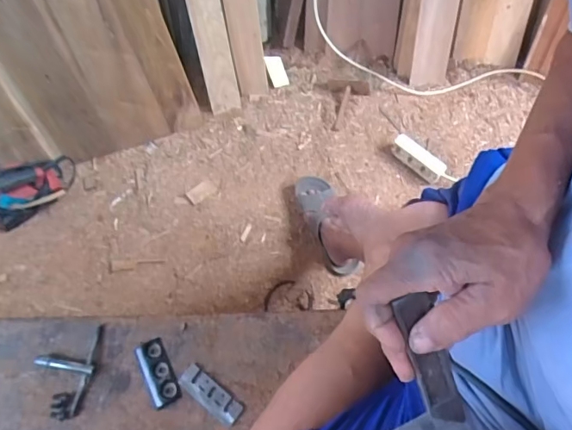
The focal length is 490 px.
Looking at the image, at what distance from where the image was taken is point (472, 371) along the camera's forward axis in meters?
0.424

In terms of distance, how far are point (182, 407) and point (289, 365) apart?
0.134m

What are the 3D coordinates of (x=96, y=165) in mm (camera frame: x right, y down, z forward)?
(-562, -147, 1486)

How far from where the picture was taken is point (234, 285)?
4.251 ft

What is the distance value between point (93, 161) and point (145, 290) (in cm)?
44.1

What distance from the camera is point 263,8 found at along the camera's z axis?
5.353 feet

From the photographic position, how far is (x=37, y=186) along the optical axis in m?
1.405

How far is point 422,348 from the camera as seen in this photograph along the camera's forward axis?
326 millimetres

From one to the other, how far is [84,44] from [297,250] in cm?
75.4

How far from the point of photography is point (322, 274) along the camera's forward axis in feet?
4.169

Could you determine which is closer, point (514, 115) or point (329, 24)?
point (514, 115)

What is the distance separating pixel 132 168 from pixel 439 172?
88.2cm

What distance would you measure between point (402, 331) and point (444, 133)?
3.810 ft

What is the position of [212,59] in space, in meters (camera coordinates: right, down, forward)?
(-0.211, -0.449, 1.412)

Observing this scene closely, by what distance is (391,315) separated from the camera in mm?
323

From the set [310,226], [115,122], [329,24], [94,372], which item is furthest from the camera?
[329,24]

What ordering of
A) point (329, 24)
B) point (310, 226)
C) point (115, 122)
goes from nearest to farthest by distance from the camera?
point (310, 226) → point (115, 122) → point (329, 24)

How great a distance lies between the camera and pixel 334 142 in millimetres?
1409

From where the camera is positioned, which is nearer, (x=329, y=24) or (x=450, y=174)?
(x=450, y=174)

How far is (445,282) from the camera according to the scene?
305 millimetres

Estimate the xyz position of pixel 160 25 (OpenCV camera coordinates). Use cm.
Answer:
(-33.1, -50.1, 129.9)

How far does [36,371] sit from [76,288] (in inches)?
29.16

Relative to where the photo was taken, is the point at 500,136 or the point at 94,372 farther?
the point at 500,136
